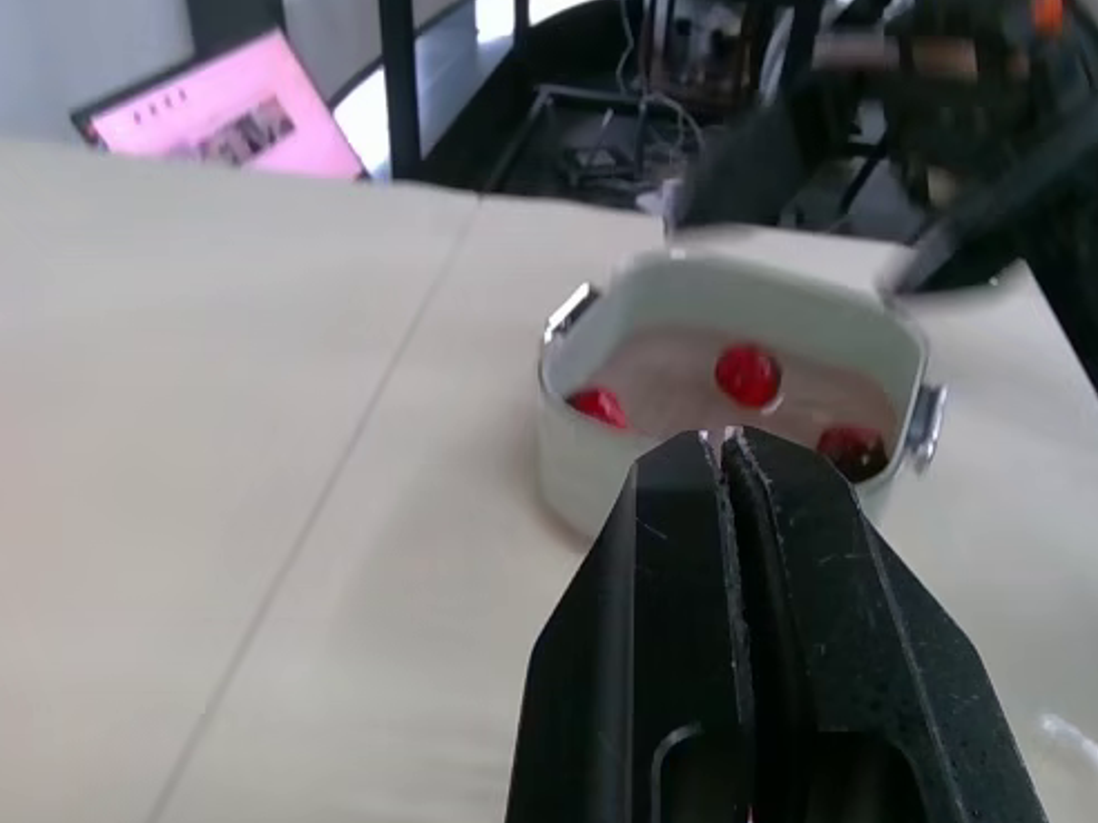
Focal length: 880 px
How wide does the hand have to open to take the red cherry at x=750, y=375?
3 cm
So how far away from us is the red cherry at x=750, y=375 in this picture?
40 cm
